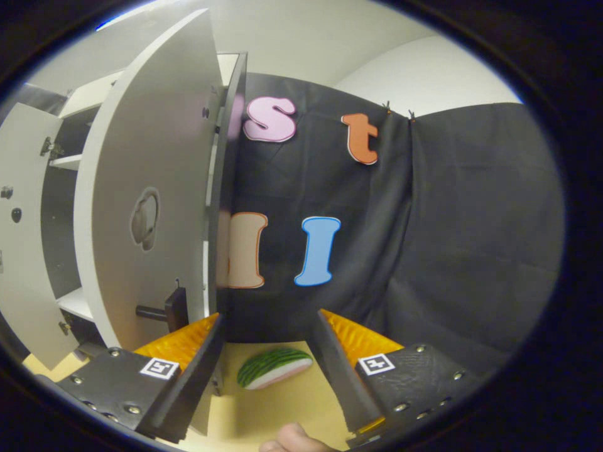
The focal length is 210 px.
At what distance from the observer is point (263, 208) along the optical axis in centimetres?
69.4

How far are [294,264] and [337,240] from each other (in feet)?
0.671

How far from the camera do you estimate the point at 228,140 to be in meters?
0.301

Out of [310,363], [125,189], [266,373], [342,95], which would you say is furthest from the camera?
[342,95]

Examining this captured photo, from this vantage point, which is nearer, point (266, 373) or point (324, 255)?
point (266, 373)

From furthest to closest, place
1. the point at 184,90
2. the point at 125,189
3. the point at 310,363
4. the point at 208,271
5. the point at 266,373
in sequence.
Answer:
the point at 310,363
the point at 266,373
the point at 208,271
the point at 184,90
the point at 125,189

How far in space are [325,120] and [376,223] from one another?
528 mm

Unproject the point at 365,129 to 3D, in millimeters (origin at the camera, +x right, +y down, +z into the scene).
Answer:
(304, -487, 784)

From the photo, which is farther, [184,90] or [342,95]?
[342,95]

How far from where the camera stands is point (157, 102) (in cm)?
9.9

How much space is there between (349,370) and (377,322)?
3.599ft

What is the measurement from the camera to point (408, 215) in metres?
0.864

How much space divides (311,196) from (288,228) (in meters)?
0.157

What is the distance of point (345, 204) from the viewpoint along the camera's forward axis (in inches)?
31.03

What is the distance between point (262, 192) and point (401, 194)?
0.606 meters

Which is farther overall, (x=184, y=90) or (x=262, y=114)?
(x=262, y=114)

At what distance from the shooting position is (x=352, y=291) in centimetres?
85.4

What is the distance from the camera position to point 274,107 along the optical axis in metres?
0.660

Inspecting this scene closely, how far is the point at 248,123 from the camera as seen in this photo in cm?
62.7

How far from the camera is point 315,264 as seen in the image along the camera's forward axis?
2.600 feet

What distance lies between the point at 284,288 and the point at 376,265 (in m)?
0.427

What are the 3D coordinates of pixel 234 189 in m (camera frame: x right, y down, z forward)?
(-0.224, -0.144, 0.652)

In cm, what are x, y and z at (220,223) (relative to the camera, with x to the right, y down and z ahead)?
(-13.3, -0.6, 31.3)
